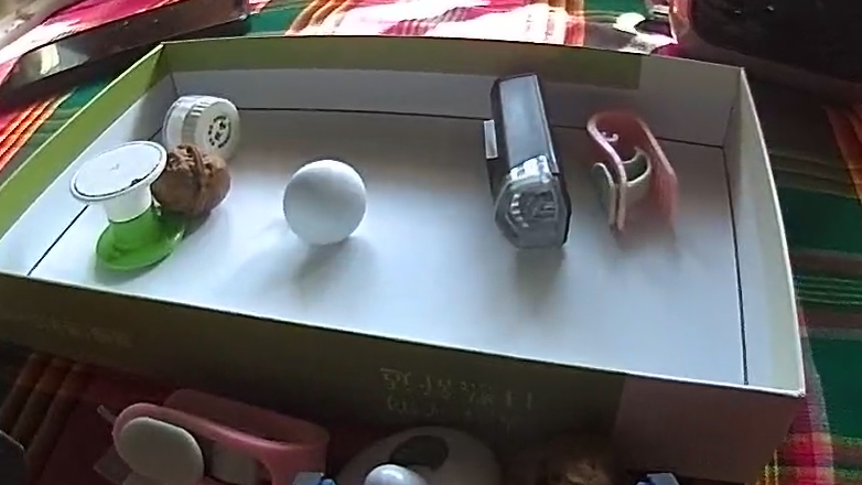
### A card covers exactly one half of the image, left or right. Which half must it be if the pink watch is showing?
Left

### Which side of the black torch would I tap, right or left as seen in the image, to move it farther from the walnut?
Left

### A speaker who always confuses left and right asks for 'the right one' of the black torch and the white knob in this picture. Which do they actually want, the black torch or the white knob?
The white knob

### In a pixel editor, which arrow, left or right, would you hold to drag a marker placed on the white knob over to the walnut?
Left

